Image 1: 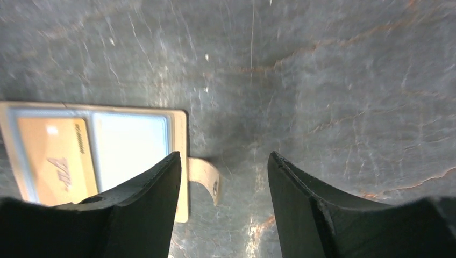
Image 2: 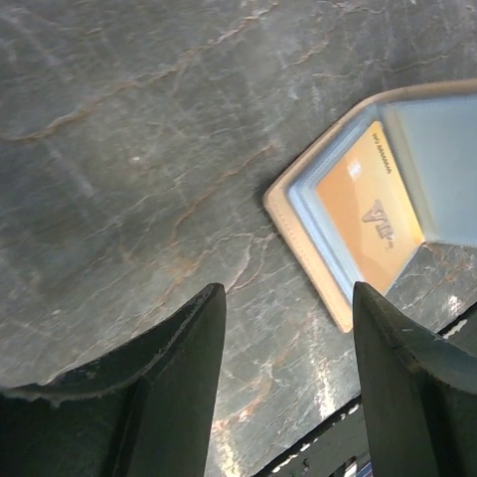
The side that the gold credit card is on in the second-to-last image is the left.
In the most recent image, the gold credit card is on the right.
